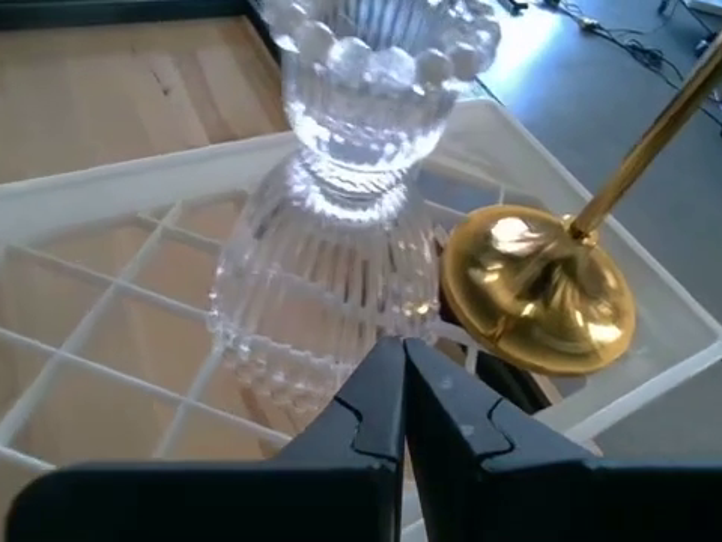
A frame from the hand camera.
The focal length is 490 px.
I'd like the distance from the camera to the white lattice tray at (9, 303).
Looks like 11.2 in.

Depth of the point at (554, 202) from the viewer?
About 7.3 in.

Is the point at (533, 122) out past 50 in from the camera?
Yep.

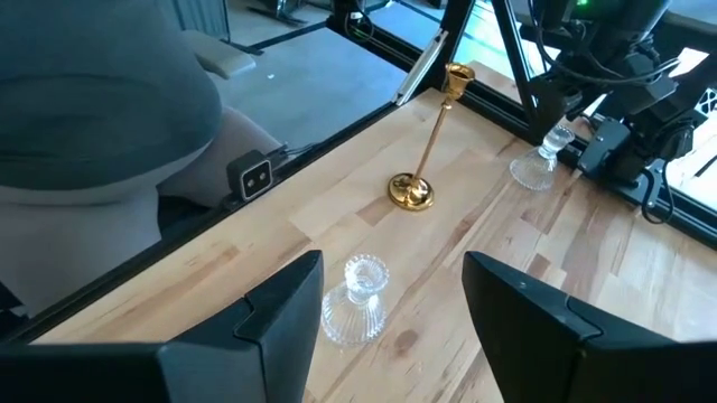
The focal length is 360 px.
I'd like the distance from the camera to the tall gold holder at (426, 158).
Looks like 18.3 in.

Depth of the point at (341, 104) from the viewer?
About 79.7 in.

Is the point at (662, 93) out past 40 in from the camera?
Nope.

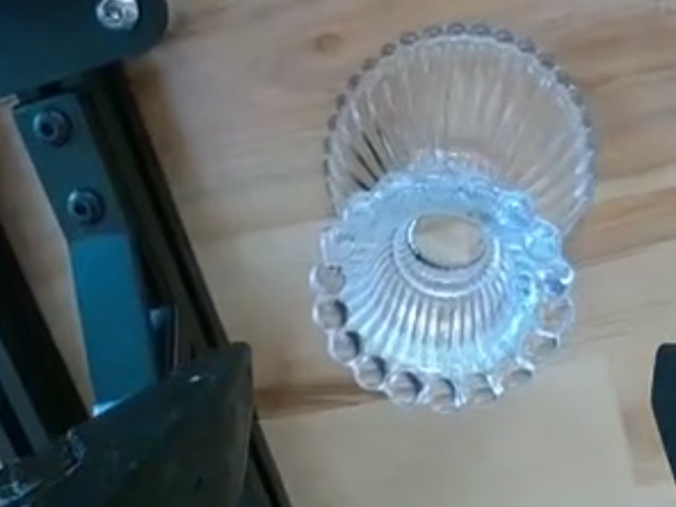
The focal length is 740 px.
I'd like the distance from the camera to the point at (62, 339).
Looks like 8.9 in.

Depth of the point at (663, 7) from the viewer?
About 6.8 in.

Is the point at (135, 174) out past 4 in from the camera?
Yep.

